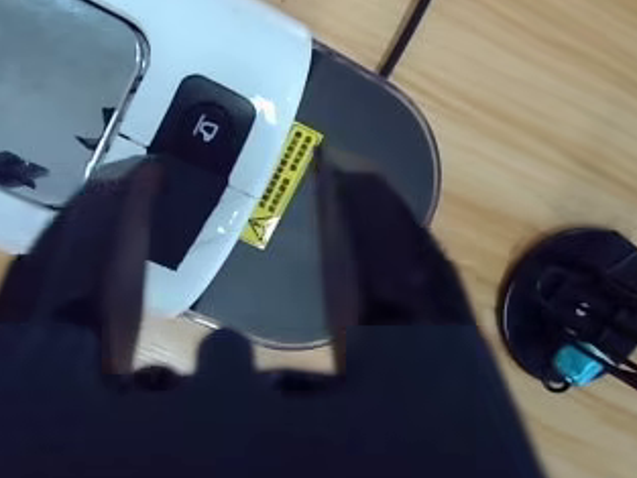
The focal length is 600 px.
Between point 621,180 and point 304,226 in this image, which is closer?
point 304,226

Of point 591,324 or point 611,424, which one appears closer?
point 591,324

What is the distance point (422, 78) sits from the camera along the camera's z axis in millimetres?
383

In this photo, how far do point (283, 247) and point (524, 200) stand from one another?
0.258 metres

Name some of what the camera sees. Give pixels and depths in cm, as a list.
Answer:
- button [202,131]: 14.1 cm

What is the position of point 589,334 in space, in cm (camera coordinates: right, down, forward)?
(17.1, 6.0, 42.1)

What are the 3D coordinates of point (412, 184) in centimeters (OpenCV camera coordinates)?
(3.2, -1.9, 21.7)

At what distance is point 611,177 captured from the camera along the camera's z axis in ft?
1.422

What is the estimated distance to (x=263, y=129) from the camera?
0.480 feet

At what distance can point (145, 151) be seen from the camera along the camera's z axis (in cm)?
13.9

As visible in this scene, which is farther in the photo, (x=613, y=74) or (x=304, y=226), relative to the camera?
(x=613, y=74)

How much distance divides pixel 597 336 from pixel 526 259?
0.206 feet

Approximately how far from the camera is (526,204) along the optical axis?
0.423 m

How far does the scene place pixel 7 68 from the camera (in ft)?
0.422

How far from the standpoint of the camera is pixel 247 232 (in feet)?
0.676

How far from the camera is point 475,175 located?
0.409m

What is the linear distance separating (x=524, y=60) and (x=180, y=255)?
319mm

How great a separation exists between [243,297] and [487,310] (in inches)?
10.43
